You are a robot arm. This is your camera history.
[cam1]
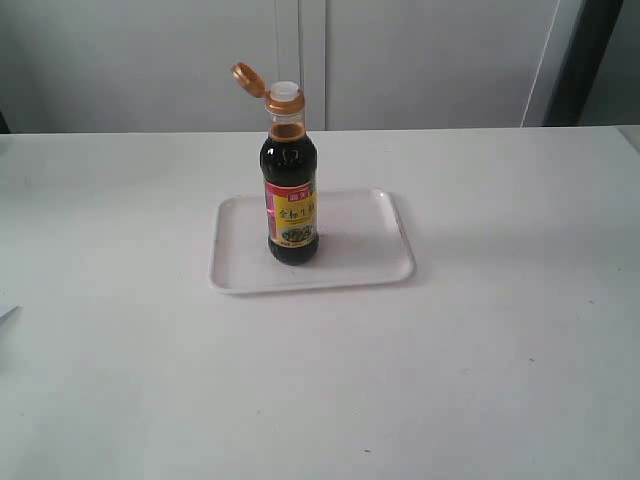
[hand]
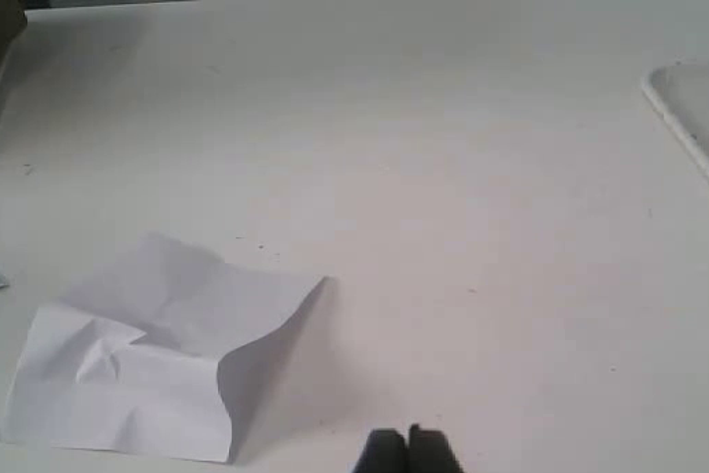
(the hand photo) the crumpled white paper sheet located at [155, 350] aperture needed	10.9cm
